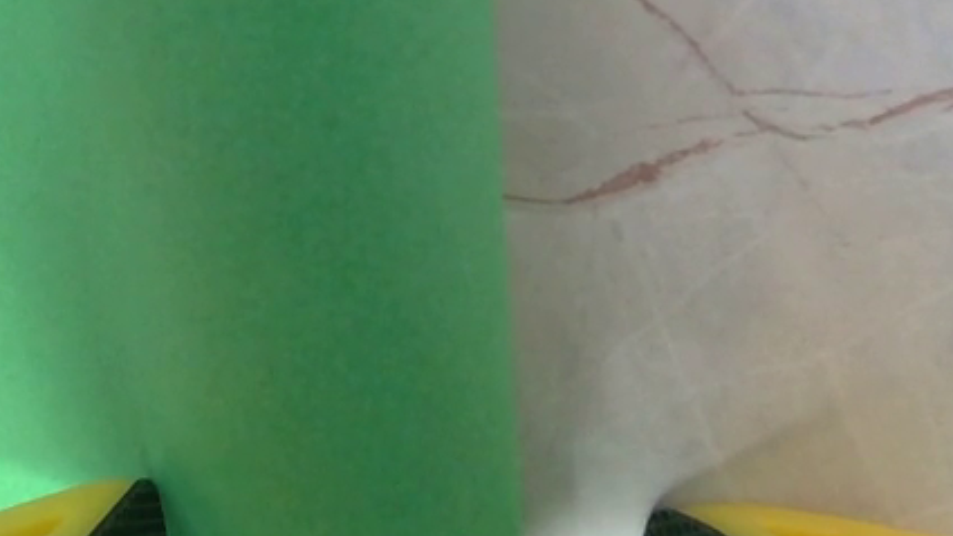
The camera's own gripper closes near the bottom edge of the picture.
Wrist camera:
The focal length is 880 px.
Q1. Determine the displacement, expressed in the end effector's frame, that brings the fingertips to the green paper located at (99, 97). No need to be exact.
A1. 3cm to the left, 5cm up and 1cm forward

